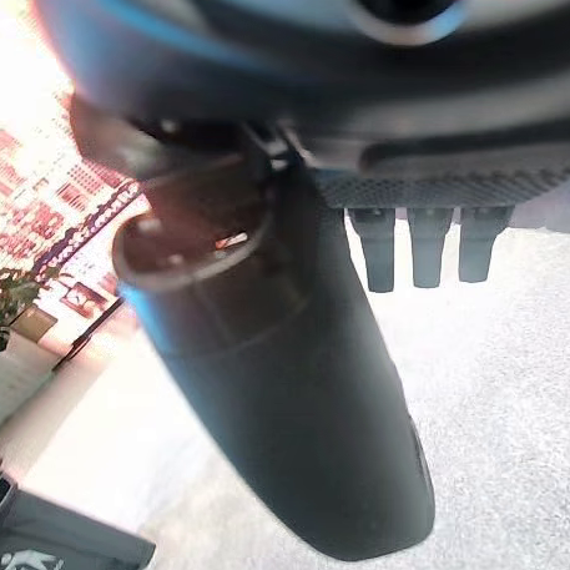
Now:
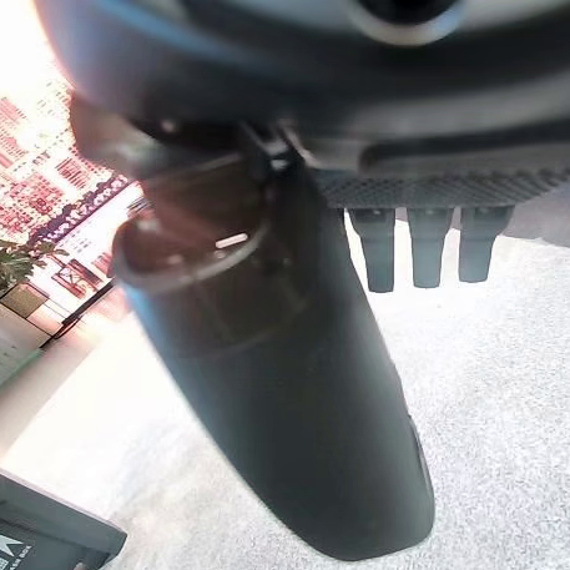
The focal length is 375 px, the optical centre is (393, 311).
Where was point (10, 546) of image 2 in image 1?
[44, 563]
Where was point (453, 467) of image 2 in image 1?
[476, 457]
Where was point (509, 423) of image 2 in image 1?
[528, 410]
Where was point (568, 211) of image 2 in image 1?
out of view
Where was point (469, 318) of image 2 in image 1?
[480, 311]
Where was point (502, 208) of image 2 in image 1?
on the gripper
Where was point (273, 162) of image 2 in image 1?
on the gripper
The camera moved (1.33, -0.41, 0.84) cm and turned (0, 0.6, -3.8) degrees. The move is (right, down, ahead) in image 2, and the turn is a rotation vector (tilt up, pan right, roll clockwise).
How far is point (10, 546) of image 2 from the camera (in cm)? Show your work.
Same point in image 1: (44, 563)
Lens distortion: too large to triangulate
Depth by eye ≈ 62.4 cm
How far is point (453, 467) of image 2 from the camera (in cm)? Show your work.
Same point in image 1: (476, 457)
Lens distortion: small
Corrected for the turn = (476, 457) rotated by (0, -0.6, 3.8) degrees = (462, 462)
Parallax in x = 462 − 453 = 9 px, too small to triangulate
Depth by eye ≈ 51.3 cm
